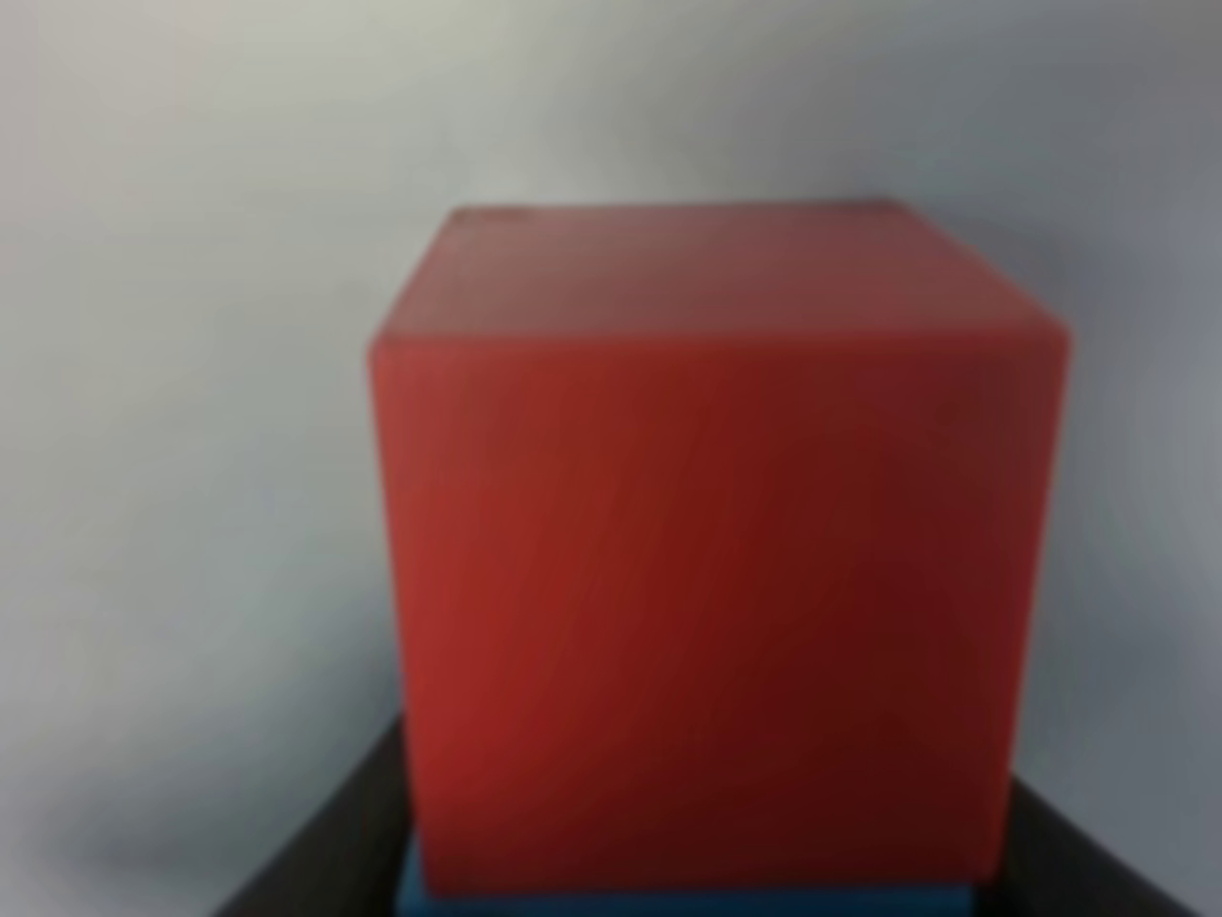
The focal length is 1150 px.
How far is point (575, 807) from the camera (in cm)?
8.3
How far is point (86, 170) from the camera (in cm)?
10.0
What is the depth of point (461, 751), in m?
0.081
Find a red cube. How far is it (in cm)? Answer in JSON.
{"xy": [718, 457], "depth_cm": 7.1}
